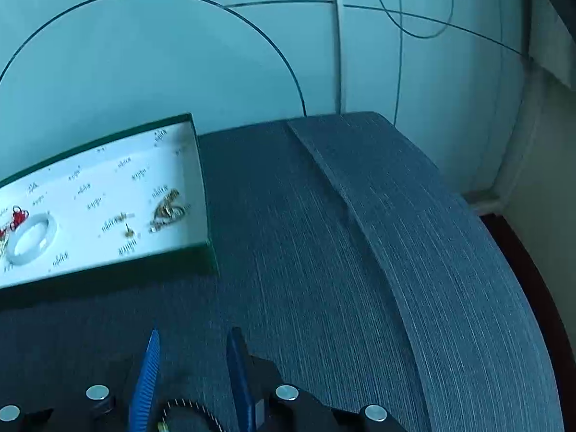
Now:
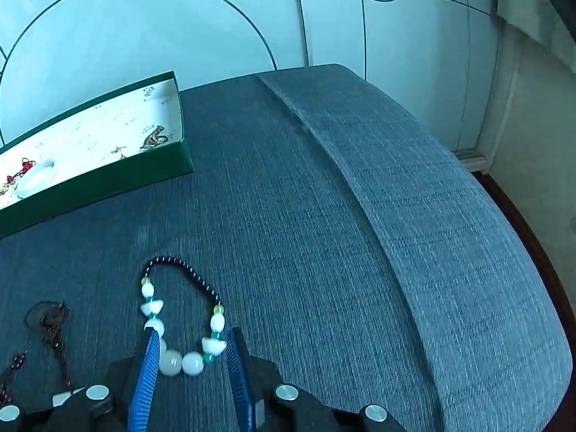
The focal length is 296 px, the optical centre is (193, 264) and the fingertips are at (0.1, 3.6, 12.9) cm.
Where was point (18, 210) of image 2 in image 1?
[11, 293]
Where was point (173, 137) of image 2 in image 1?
[191, 212]
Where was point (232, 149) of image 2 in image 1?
[265, 241]
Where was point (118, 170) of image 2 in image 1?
[130, 268]
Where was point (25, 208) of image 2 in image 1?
[19, 291]
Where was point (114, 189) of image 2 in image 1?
[122, 285]
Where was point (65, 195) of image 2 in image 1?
[66, 283]
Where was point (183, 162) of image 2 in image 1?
[208, 266]
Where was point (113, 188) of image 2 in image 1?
[120, 284]
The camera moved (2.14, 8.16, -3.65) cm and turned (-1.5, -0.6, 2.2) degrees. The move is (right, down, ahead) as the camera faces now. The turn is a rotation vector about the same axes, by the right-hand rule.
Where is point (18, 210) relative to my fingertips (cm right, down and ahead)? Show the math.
Same point in image 1: (11, 293)
Lens distortion: too large to triangulate
Depth by eye ≈ 26.3 cm
Right of the camera ≈ -17.9 cm
Down from the camera ≈ -5.5 cm
Offset = (right, down, depth) - fingertips = (-17.9, -5.5, 26.3) - (0.1, 3.6, 12.9) = (-18.0, -9.1, 13.4) cm
If I closed now, would that point be between the fingertips? no
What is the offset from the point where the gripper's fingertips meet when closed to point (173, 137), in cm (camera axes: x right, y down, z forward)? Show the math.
Same point in image 1: (191, 212)
Lens distortion: too large to triangulate
Depth by eye ≈ 29.8 cm
Right of the camera ≈ -2.1 cm
Down from the camera ≈ -13.6 cm
Offset = (right, down, depth) - fingertips = (-2.1, -13.6, 29.8) - (0.1, 3.6, 12.9) = (-2.2, -17.2, 16.9) cm
If I closed now, would that point be between the fingertips? no
